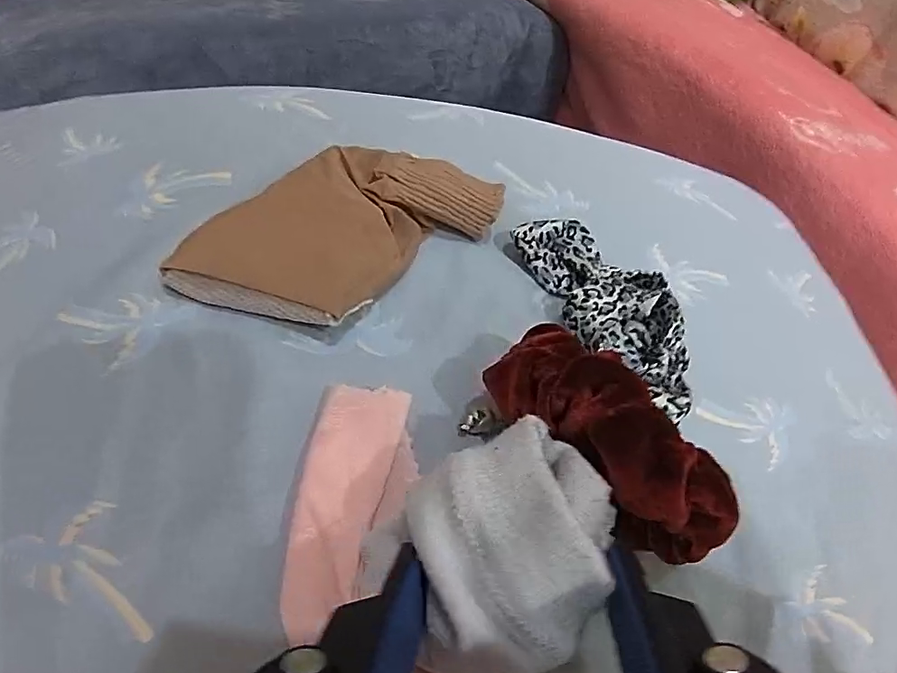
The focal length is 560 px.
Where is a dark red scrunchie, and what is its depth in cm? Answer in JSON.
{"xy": [674, 494], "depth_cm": 13.4}
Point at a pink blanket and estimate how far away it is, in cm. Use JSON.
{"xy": [869, 209], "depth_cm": 36.1}
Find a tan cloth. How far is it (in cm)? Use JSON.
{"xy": [327, 238], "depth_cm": 18.4}
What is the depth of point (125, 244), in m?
0.17
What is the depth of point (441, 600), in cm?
10.7
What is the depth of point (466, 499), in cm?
11.4
